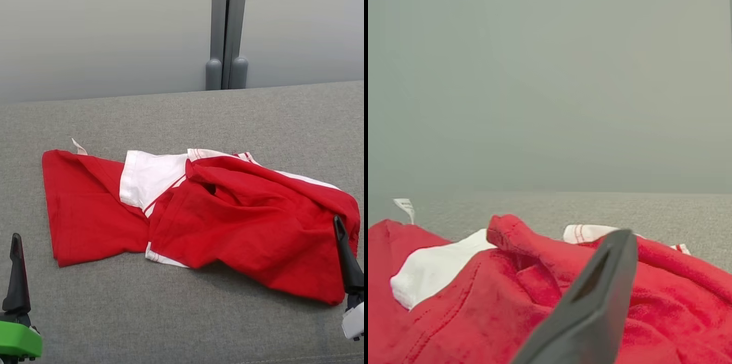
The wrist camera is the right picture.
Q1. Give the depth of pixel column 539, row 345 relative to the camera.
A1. 8.0 centimetres.

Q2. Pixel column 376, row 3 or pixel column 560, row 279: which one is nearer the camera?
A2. Pixel column 560, row 279.

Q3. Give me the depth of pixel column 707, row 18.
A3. 69.3 centimetres.

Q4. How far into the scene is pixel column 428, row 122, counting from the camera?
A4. 102.2 centimetres.

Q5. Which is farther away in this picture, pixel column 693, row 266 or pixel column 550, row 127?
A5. Pixel column 550, row 127.

